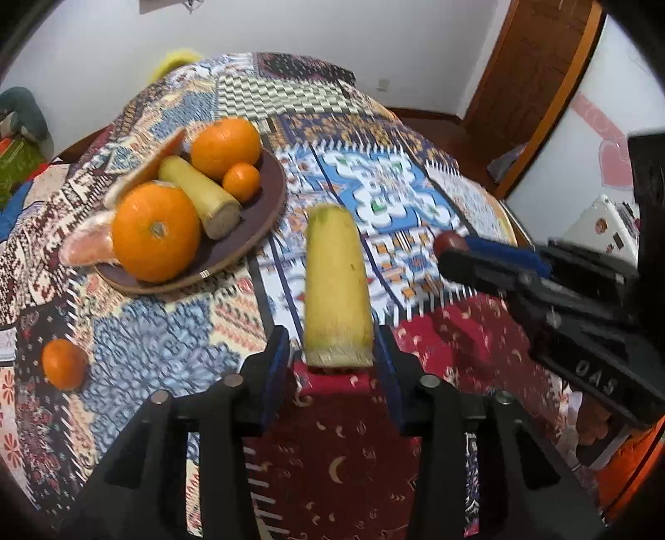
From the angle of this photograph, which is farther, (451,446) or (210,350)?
(210,350)

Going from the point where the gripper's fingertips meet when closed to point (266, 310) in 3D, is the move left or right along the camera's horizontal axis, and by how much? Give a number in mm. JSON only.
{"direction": "left", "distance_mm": 42}

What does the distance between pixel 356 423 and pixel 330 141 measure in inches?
10.75

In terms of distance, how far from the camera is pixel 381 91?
144.8 centimetres

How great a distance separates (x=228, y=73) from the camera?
37.4 centimetres

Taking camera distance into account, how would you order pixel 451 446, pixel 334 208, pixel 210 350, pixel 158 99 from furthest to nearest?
pixel 158 99, pixel 334 208, pixel 210 350, pixel 451 446

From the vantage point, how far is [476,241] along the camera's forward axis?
12.5 cm

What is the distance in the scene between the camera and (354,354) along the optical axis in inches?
4.68

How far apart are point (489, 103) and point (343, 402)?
222.6cm

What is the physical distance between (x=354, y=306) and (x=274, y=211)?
0.099 metres

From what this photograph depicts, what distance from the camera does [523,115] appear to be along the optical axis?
118.0 cm

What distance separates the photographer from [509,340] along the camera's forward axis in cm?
17.3

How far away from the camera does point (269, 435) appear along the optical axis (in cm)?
10.9

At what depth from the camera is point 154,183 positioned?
0.409 feet

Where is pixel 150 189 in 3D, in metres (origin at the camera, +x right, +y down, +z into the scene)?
(-0.110, -0.047, 0.120)

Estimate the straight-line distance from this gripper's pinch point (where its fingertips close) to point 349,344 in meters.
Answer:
0.013

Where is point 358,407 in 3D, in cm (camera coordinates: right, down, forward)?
(1.4, 7.6, 12.4)

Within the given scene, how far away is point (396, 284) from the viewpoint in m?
0.179

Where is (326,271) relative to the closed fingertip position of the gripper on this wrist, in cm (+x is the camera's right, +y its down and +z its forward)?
(-0.4, -3.3, 1.2)

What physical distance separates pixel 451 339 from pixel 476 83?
2271 millimetres

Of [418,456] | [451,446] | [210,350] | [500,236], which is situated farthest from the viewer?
[500,236]

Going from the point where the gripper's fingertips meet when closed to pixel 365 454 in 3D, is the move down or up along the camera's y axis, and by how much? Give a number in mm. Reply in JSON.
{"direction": "down", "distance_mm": 63}

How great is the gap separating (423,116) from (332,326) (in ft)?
7.128

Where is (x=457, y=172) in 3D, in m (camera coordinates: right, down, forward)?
(0.185, -0.142, 0.330)

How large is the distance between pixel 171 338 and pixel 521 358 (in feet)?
0.873

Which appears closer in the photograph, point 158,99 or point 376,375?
point 376,375

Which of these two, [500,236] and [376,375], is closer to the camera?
[376,375]
